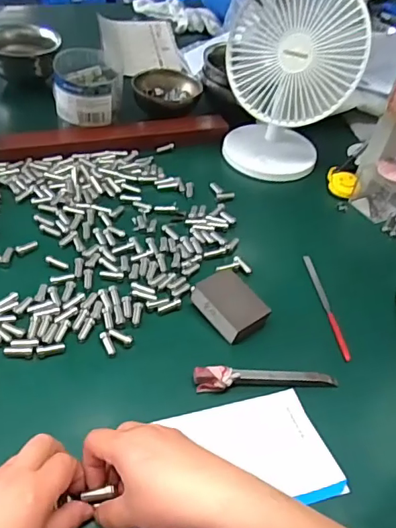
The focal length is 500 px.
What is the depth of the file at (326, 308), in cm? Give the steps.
Opposite edges: (304, 255), (349, 362)
True size ≈ 12.9 cm
Size in the image = √((349 - 304)² + (362 - 255)²) = 116 px
Depth = focal length × true size / size in the image = 500 × 12.9 / 116 = 55.6 cm
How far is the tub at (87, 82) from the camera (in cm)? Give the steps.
Opposite edges: (87, 48), (87, 127)
True size ≈ 12.0 cm
Size in the image = 127 - 48 = 79 px
Depth = focal length × true size / size in the image = 500 × 12.0 / 79 = 75.9 cm
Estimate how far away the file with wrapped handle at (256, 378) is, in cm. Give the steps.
Opposite edges: (192, 378), (333, 379)
True size ≈ 13.4 cm
Size in the image = √((333 - 192)² + (379 - 378)²) = 141 px
Depth = focal length × true size / size in the image = 500 × 13.4 / 141 = 47.5 cm
